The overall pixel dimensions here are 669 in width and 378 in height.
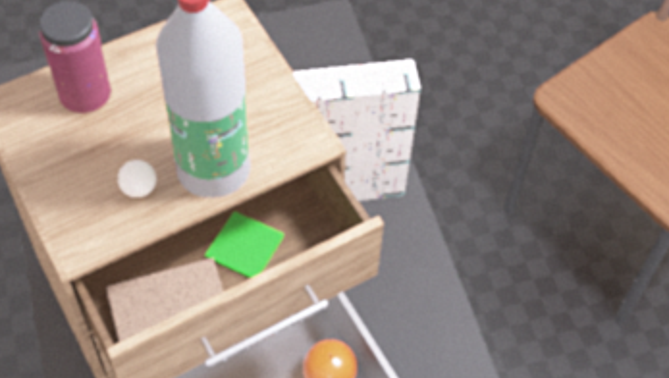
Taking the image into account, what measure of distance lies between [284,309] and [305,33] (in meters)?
0.783

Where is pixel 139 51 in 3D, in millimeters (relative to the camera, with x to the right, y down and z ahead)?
(-251, -178, 1415)

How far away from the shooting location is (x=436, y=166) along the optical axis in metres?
2.761

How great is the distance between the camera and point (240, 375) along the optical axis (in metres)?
1.631

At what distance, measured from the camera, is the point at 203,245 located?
1423 millimetres

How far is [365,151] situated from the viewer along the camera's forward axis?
5.531 ft

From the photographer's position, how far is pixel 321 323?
5.507 feet

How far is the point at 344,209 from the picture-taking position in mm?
1382

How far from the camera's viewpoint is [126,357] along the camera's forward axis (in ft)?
4.001

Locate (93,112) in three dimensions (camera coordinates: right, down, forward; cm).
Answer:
(-29.7, -9.4, 136.1)

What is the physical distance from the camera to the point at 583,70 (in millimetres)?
2353
